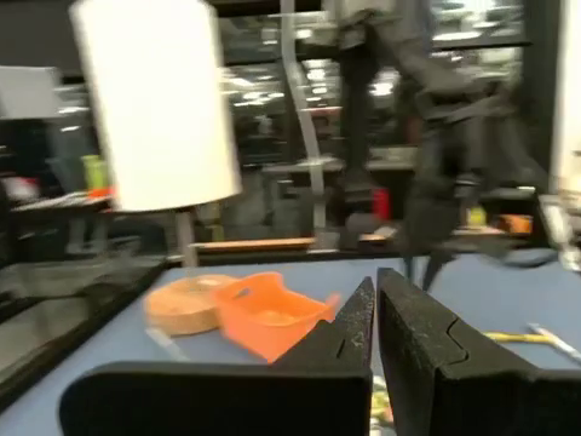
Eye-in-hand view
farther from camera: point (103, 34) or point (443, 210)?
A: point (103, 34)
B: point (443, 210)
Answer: A: point (103, 34)
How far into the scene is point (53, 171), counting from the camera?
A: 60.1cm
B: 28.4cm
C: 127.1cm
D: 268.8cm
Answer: D: 268.8cm
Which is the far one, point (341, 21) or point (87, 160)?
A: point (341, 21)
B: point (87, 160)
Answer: B: point (87, 160)
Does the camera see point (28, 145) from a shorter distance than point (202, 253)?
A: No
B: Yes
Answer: A: No
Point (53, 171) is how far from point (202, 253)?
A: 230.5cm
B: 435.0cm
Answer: A: 230.5cm
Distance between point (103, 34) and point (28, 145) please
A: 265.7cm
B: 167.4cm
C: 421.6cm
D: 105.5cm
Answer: A: 265.7cm
